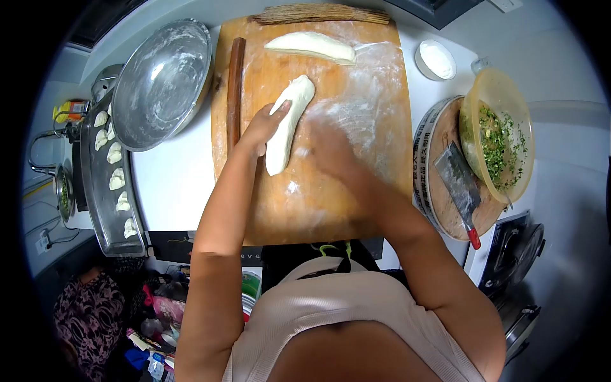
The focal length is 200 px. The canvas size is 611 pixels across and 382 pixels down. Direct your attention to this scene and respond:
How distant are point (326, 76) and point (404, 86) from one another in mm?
207

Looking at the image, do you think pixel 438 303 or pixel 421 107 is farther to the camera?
pixel 421 107

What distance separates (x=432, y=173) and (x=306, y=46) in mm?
416

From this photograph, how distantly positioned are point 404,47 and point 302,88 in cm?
36.7

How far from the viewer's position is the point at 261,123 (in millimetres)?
323

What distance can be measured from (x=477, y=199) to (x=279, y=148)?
55.2cm

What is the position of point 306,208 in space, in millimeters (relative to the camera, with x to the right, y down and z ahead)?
(-38, 20, 465)

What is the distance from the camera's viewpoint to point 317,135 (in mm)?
410

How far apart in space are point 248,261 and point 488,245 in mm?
1498

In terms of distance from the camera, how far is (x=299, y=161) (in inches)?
17.28

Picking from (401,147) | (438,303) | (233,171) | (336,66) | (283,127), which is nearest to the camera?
(438,303)

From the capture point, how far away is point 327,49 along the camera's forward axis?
1.146ft

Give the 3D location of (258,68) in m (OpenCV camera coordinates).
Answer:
(-0.154, -0.316, 0.378)

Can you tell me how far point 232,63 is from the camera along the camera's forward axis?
1.134 ft

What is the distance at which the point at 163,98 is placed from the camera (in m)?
0.366

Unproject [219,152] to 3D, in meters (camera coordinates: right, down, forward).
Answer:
(-0.245, -0.113, 0.412)

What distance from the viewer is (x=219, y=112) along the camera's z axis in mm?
389

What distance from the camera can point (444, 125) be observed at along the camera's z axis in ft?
1.296

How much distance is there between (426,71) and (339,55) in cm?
24.5

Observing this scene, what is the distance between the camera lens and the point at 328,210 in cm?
47.2

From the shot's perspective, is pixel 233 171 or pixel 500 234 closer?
pixel 233 171

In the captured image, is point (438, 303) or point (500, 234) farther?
point (500, 234)

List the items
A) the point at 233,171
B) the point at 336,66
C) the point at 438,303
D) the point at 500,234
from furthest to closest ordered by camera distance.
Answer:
the point at 500,234 → the point at 336,66 → the point at 233,171 → the point at 438,303
